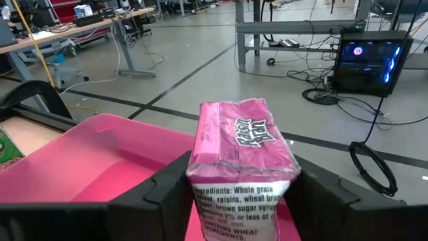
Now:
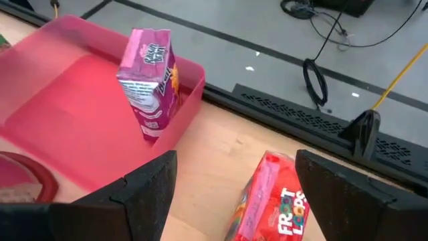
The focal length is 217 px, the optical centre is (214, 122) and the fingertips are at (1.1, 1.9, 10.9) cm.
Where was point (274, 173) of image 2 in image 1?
out of view
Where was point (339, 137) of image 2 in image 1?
out of view
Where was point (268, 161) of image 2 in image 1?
out of view
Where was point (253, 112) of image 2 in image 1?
out of view
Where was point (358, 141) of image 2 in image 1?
out of view
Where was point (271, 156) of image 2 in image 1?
out of view
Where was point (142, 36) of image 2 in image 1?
[222, 108]
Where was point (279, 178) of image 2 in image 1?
out of view
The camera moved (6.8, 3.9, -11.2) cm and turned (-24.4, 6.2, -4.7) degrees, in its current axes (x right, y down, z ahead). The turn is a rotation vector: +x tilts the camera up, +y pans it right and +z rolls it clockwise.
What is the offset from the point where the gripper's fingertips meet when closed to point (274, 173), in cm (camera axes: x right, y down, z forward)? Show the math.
Match in image 1: out of view, so can't triangulate
Depth ≈ 15.1 cm
Right of the camera = (x − centre x) × depth ÷ focal length = (274 − 214) × 15.1 ÷ 217 = 4.2 cm
Down from the camera = (y − centre y) × depth ÷ focal length = (173 − 122) × 15.1 ÷ 217 = 3.5 cm
Offset = (right, down, depth) − fingertips = (4.2, 3.5, 15.1) − (1.1, 1.9, 10.9) = (3.1, 1.6, 4.2) cm
Between the fingers? no
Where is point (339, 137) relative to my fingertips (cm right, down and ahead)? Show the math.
Match in image 1: out of view, so can't triangulate
Depth ≈ 27.9 cm
Right of the camera = (x − centre x) × depth ÷ focal length = (339 − 214) × 27.9 ÷ 217 = 16.1 cm
Down from the camera = (y − centre y) × depth ÷ focal length = (137 − 122) × 27.9 ÷ 217 = 1.9 cm
Offset = (right, down, depth) − fingertips = (16.1, 1.9, 27.9) − (1.1, 1.9, 10.9) = (15.0, 0.0, 17.0) cm
Between the fingers? no
